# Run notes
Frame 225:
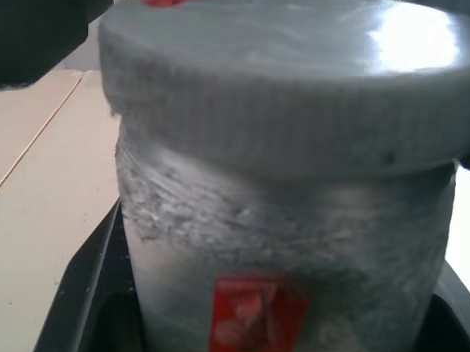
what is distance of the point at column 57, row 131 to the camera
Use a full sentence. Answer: Judging by eye, the point at column 57, row 131 is 18.9 in from the camera.
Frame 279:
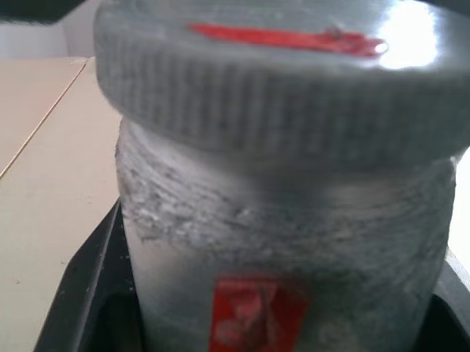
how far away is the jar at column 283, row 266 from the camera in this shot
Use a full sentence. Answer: Judging by eye, the jar at column 283, row 266 is 2.3 in from the camera.
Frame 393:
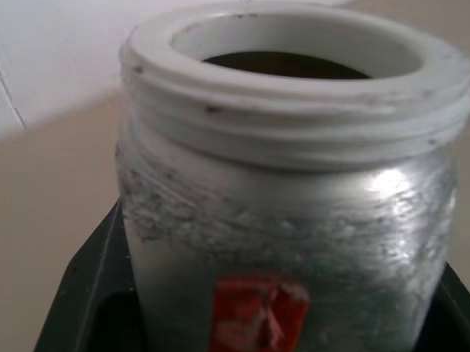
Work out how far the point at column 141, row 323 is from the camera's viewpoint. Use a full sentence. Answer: The estimated depth of the point at column 141, row 323 from the camera is 2.4 in.
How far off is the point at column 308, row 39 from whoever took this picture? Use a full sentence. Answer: From the lens, the point at column 308, row 39 is about 2.6 in away.
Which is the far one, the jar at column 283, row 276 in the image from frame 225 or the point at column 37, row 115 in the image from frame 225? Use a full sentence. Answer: From the camera's viewpoint, the farther of the jar at column 283, row 276 in the image from frame 225 and the point at column 37, row 115 in the image from frame 225 is the point at column 37, row 115 in the image from frame 225.
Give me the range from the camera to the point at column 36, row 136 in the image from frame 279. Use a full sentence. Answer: Relative to the camera, the point at column 36, row 136 in the image from frame 279 sits at a depth of 17.4 in.
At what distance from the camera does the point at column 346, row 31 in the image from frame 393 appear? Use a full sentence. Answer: From the lens, the point at column 346, row 31 in the image from frame 393 is about 2.6 in away.
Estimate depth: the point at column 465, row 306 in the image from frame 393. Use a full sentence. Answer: The range from the camera to the point at column 465, row 306 in the image from frame 393 is 2.7 in.
